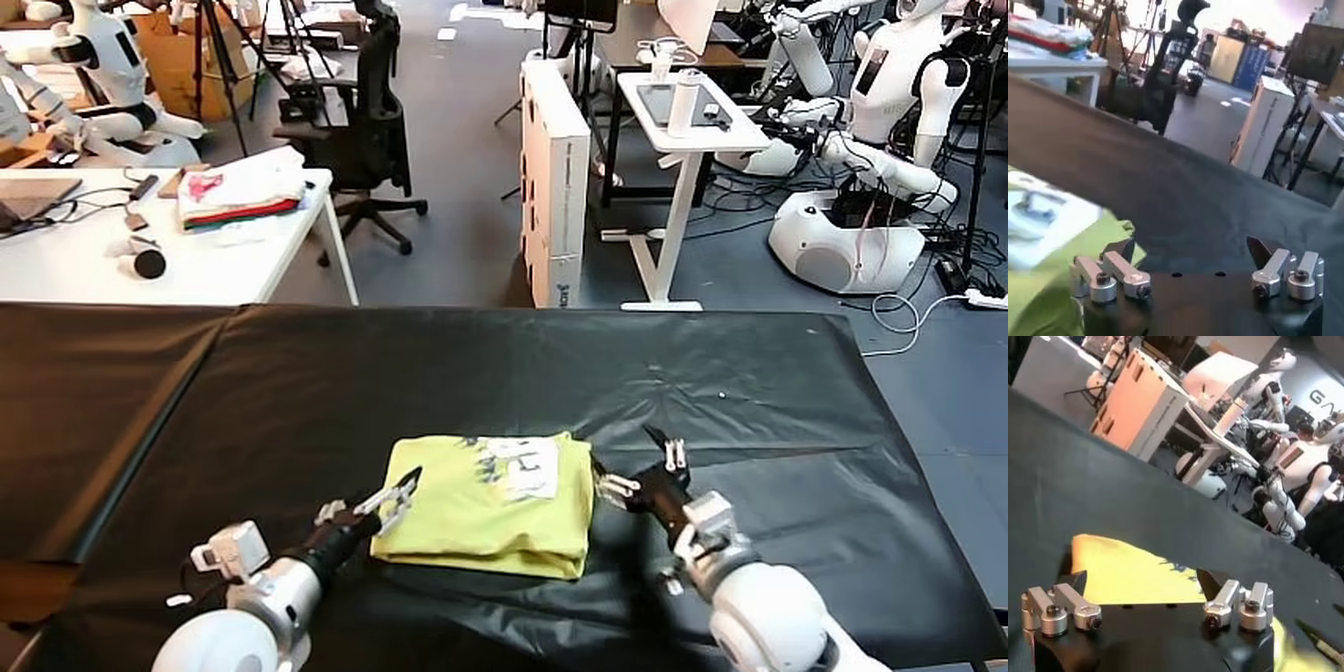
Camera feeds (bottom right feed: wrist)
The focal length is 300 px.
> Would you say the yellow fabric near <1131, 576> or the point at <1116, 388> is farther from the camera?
It would be the point at <1116, 388>.
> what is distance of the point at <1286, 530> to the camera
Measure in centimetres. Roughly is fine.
I'd estimate 233 centimetres.
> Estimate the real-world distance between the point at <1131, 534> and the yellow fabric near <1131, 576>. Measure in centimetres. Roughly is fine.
I'd say 11 centimetres.
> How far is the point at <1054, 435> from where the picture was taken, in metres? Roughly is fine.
Estimated at 0.46 metres.
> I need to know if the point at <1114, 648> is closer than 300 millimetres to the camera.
yes
